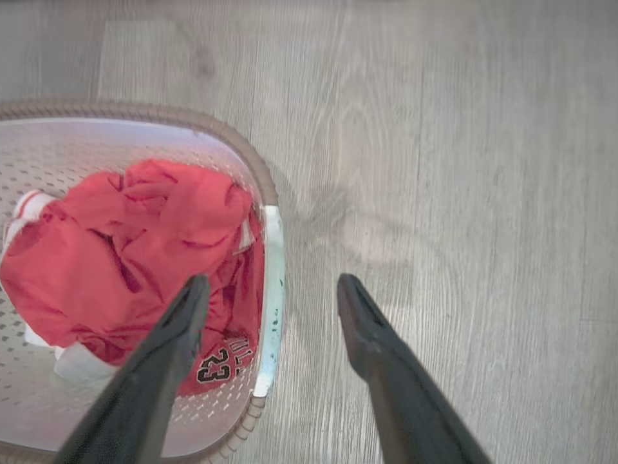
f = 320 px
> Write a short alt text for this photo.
An open gripper above a wood-look surface, beside a pale basket with a red jersey inside.
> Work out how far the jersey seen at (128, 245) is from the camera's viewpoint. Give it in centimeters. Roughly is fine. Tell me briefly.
Approximately 27 centimetres.
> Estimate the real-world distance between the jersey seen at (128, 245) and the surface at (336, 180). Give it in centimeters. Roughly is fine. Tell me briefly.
24 centimetres
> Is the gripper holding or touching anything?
No, the gripper's jaws are open and don't appear to be holding anything.
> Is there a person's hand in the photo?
No, there is no person's hand in view.
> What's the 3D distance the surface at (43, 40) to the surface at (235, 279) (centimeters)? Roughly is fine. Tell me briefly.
Best guess: 42 centimetres.
